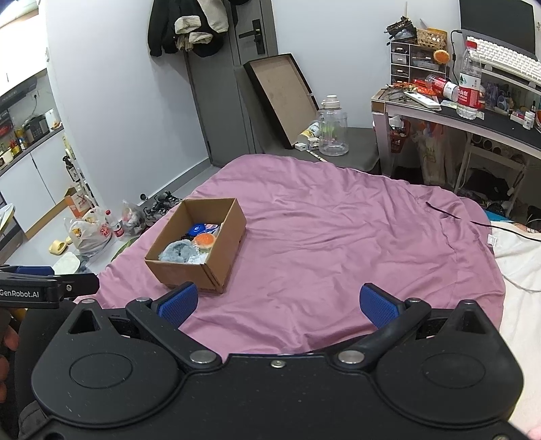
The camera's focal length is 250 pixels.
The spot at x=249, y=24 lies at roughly 104.9cm from the camera.
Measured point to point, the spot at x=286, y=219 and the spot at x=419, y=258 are 32.4cm apart.
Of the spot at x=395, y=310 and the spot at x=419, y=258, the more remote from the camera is the spot at x=419, y=258.
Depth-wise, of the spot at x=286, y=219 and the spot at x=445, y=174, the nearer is the spot at x=286, y=219.
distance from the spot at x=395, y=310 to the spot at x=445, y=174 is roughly 100.2cm
